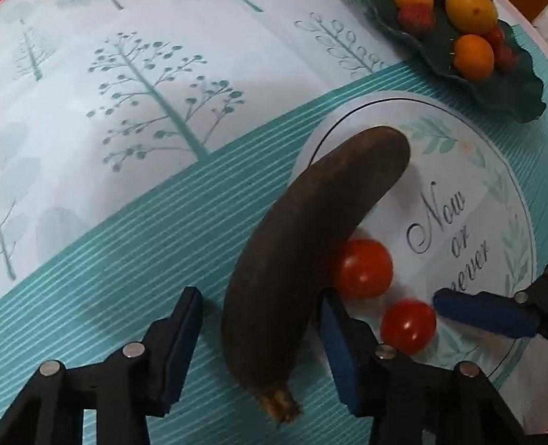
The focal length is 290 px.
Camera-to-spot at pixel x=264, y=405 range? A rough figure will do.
Approx. 11 centimetres
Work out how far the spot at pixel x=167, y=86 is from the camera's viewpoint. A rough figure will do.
Approx. 15 centimetres
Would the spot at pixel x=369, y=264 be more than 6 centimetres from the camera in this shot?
Yes
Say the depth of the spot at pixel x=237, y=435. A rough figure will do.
Approx. 11 centimetres
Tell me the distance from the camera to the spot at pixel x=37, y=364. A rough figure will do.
Approx. 10 centimetres
